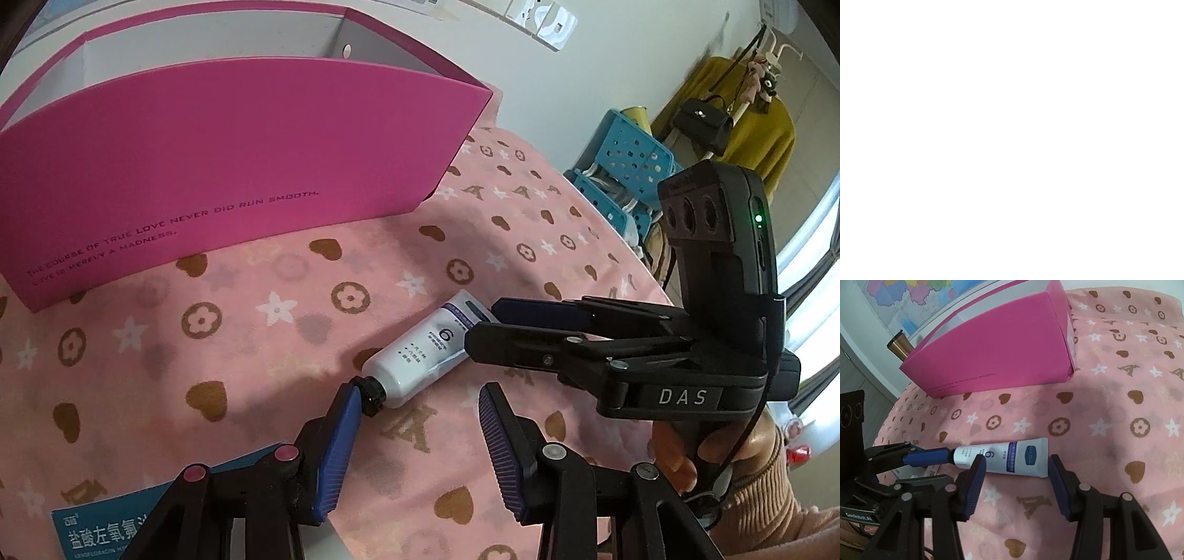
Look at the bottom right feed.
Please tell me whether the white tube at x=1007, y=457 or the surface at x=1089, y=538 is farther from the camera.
The white tube at x=1007, y=457 is deeper.
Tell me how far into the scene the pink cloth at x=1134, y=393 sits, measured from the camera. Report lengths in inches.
It's about 4.6 inches away.
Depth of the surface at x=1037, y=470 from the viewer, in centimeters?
11.6 centimeters, roughly.
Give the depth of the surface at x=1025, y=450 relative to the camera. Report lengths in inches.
Approximately 5.0 inches.
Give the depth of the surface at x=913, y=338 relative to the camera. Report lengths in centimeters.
Around 52.7 centimeters.
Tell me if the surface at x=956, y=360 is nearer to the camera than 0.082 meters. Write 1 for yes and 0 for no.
0
